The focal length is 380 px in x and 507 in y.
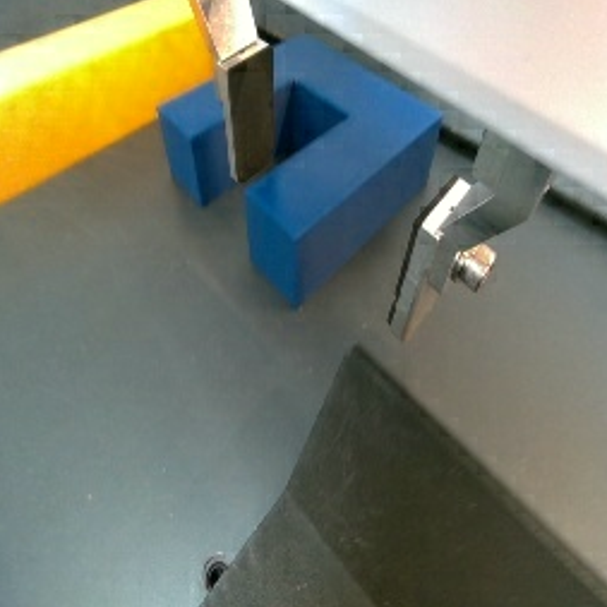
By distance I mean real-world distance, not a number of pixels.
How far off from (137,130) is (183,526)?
0.182 metres

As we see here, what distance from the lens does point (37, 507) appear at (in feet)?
0.381

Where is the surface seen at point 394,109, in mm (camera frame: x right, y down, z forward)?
(44, -71, 184)

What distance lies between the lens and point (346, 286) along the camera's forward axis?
166 millimetres

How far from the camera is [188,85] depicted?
0.238 metres

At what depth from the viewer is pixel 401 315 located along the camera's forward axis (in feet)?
0.427

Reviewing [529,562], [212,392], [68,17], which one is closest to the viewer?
[529,562]

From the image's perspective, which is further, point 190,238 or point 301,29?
point 301,29

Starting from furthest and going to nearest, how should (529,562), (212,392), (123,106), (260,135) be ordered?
(123,106) → (260,135) → (212,392) → (529,562)

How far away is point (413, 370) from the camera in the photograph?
145mm

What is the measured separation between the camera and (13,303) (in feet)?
0.515

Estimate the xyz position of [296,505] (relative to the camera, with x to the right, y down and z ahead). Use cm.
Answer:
(-0.2, 4.5, 11.2)

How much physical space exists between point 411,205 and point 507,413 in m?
0.091

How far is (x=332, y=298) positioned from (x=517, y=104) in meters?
0.105

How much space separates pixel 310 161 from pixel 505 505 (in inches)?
4.65

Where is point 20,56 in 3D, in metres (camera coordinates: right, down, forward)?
(-0.144, -0.095, 0.188)

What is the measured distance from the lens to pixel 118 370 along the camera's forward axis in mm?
142

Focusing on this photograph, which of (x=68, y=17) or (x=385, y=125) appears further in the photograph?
(x=68, y=17)

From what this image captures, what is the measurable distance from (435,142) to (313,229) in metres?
0.088

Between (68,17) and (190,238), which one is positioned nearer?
(190,238)

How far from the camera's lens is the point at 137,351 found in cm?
14.6

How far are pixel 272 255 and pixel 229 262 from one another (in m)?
0.027

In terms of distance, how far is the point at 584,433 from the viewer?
133 millimetres
